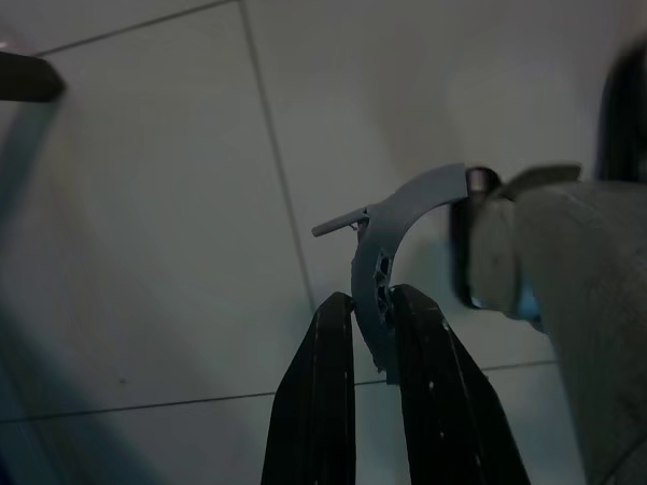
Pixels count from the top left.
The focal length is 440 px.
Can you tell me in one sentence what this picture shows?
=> In a dim scene above a pale tiled surface, two dark gripper fingers are at a curved grey piece with a rough, broken-looking edge, while a blurry pale shape fills the right side.
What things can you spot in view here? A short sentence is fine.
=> I can see two black gripper fingers, a curved grey piece with a small prong, pale tiles with dark grout lines, a blurry pale object on the right and a dark object at the upper left.
Which object, the curved grey plastic fragment located at (x=397, y=229) or pixel (x=140, y=482), has more distance to the camera?
=> pixel (x=140, y=482)
What's the z-distance of pixel (x=278, y=95) from the camera?
=> 59.3 centimeters
depth check: pixel (x=382, y=345) vs pixel (x=266, y=228), which is farther
=> pixel (x=266, y=228)
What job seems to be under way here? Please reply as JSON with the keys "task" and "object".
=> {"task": "gripping or picking up an object", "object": "curved grey piece"}
